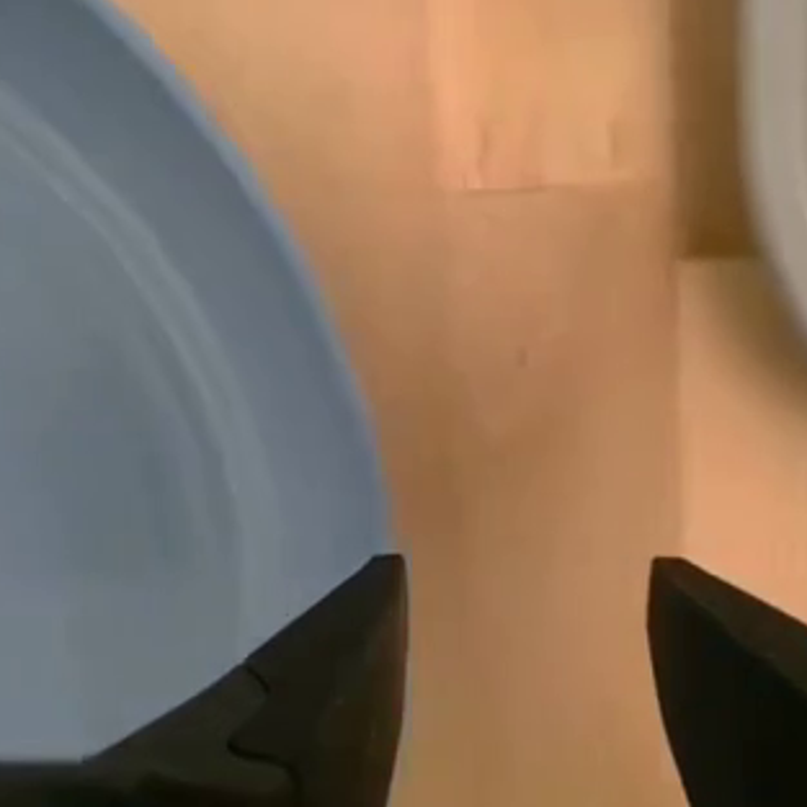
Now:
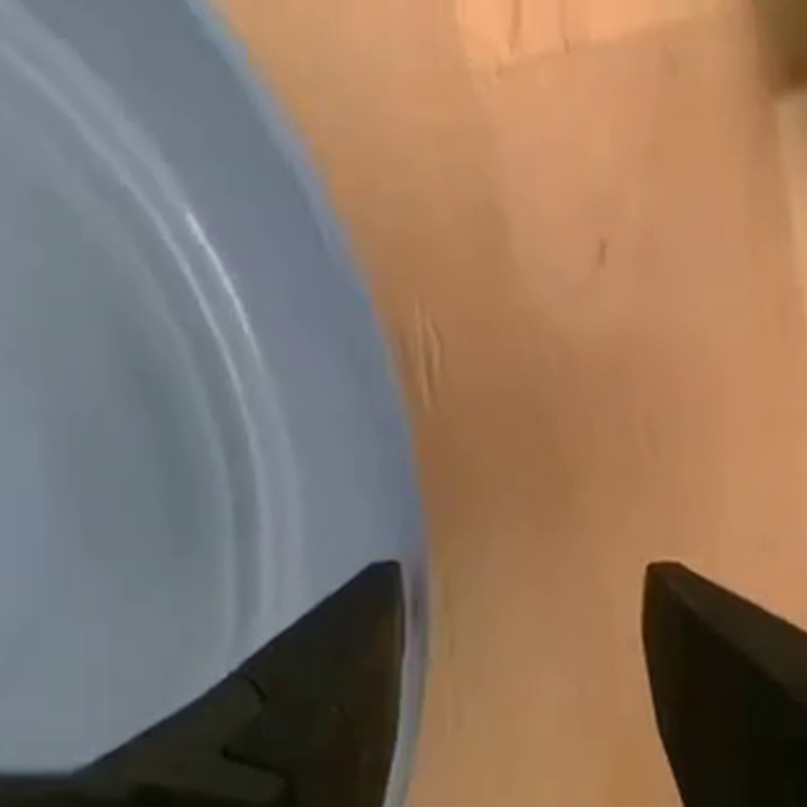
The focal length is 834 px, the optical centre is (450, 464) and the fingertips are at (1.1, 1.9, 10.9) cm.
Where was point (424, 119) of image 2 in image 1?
[396, 219]
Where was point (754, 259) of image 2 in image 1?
[643, 386]
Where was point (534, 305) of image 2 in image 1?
[462, 393]
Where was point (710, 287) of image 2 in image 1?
[606, 403]
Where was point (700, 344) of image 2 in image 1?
[591, 448]
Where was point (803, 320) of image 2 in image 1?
[675, 442]
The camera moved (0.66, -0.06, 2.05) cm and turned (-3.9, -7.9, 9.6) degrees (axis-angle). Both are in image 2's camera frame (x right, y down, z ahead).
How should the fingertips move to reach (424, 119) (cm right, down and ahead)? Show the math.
Match in image 1: (396, 219)
Lens distortion: small
Without the rotation = (396, 219) rotated by (3.9, 7.9, -9.6) degrees = (465, 160)
Shift in x = 465 - 424 = 41 px
Pixels from centre = 465 - 450 = 15 px
Depth = (focal length * move right - pixels from centre * move ahead) / shift = (834 * 0.66 - 15 * 2.05) / 41 = (550.44 - 30.75) / 41 = 519.69 / 41 = 12.7 cm
Right of the camera = (x - centre x) * depth / focal length = (424 - 450) * 12.7 / 834 = -0.4 cm
Down from the camera = (y - centre y) * depth / focal length = (119 - 464) * 12.7 / 834 = -5.3 cm
From the fingertips = (right, down, depth) - fingertips = (-0.4, -5.3, 12.7) - (1.1, 1.9, 10.9) = (-1.5, -7.2, 1.8) cm
Between the fingers? no
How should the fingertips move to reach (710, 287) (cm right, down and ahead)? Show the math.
Match in image 1: (606, 403)
Lens distortion: small
Without the rotation = (606, 403) rotated by (3.9, 7.9, -9.6) degrees = (712, 306)
Shift in y = 306 - 287 = 19 px
Pixels from centre = 306 - 464 = -158 px
Depth = (focal length * move down - pixels from centre * move ahead) / shift = (834 * (-0.06) - (-158) * 2.05) / 19 = (-50.04 - (-323.9)) / 19 = 273.86 / 19 = 14.4 cm
Right of the camera = (x - centre x) * depth / focal length = (710 - 450) * 14.4 / 834 = 4.5 cm
Down from the camera = (y - centre y) * depth / focal length = (287 - 464) * 14.4 / 834 = -3.1 cm
From the fingertips = (right, down, depth) - fingertips = (4.5, -3.1, 14.4) - (1.1, 1.9, 10.9) = (3.4, -5.0, 3.5) cm
Between the fingers? no
